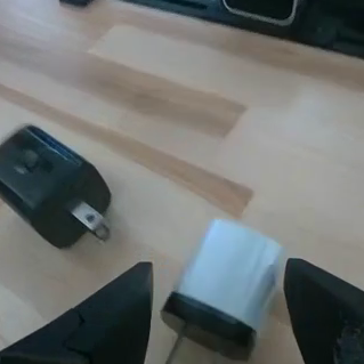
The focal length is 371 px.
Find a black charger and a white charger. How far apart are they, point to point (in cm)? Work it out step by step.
Black charger: pixel (45, 196), depth ≈ 13.2 cm
White charger: pixel (220, 283), depth ≈ 10.7 cm
Difference in the image plane ≈ 6.6 cm
Depth difference = 13.2 - 10.7 = 2.5 cm
Total distance = √(difference in the image plane² + depth difference²) = √(6.6² + 2.5²) = 7.1 cm
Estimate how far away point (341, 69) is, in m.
0.19
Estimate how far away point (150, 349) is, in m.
0.13
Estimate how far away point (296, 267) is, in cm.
9.9
